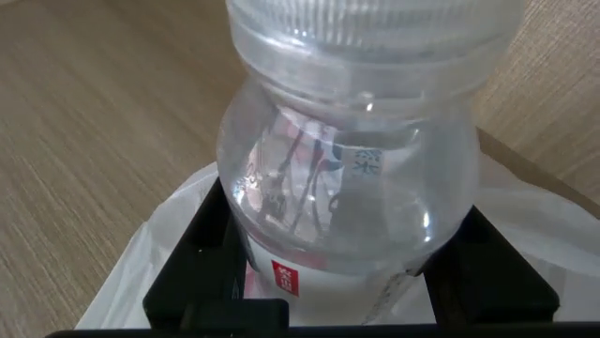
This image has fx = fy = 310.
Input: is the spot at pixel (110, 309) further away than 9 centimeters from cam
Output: yes
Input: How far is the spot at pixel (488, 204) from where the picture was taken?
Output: It's 23.6 centimeters away.
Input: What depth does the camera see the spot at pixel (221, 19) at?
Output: It's about 32.6 centimeters away.
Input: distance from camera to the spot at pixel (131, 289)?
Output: It's roughly 18.0 centimeters from the lens.
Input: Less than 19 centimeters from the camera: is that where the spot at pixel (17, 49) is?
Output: no
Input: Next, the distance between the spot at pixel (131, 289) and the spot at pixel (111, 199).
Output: They're about 6.5 centimeters apart.
